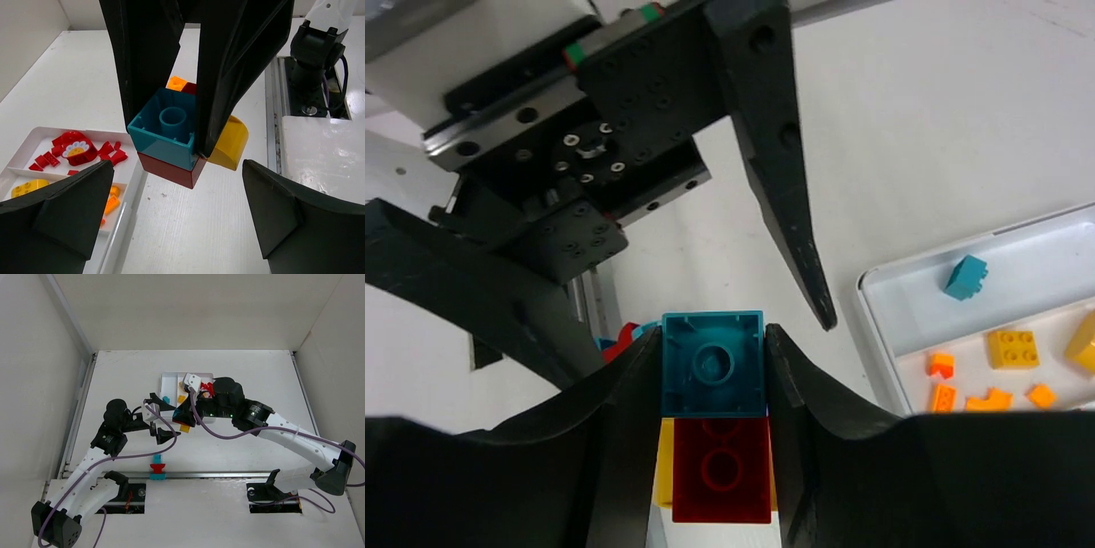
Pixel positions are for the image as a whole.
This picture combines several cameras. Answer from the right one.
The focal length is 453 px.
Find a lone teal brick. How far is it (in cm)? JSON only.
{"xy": [964, 277], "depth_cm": 40.8}
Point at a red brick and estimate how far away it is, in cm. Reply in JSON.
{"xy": [721, 470], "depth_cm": 14.7}
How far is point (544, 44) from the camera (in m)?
0.126
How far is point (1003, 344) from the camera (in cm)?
39.7
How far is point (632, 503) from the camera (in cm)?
9.4
